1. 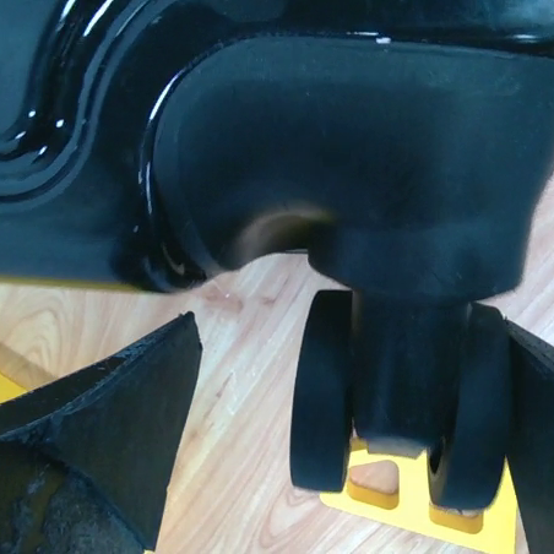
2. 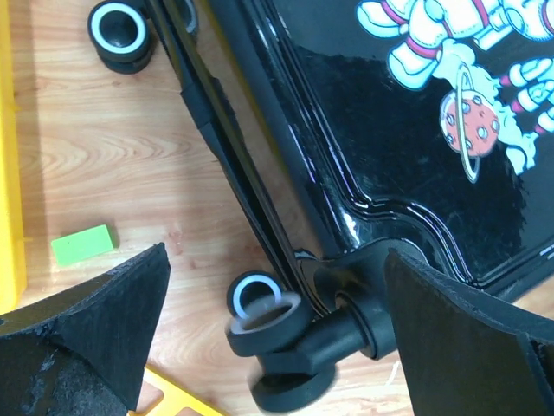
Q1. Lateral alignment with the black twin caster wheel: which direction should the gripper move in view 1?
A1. Right

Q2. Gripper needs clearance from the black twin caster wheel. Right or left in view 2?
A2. Right

